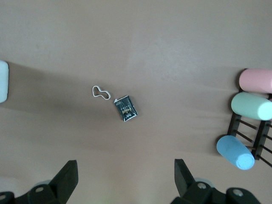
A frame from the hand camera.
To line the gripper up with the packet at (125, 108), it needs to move 23 mm left.
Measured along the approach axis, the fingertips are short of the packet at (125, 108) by 380 mm.
